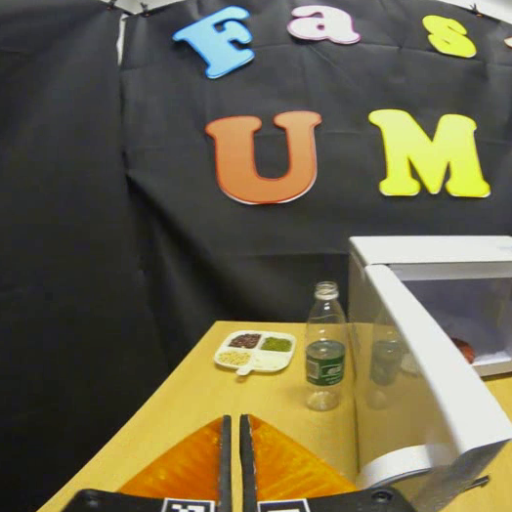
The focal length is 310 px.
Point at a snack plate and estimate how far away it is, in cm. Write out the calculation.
Position in the image: (266, 360)
Edges: (215, 353), (293, 353)
Size in pixels = 293 - 215 = 78 px
Physical size ≈ 15.0 cm
Distance = focal length · physical size / size in pixels = 310 · 15.0 / 78 = 59.6 cm
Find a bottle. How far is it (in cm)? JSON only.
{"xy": [326, 320], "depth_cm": 38.7}
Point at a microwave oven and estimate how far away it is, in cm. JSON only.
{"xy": [483, 291], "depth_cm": 46.7}
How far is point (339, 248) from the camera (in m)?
0.77
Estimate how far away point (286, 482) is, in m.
0.08
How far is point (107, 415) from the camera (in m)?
0.74
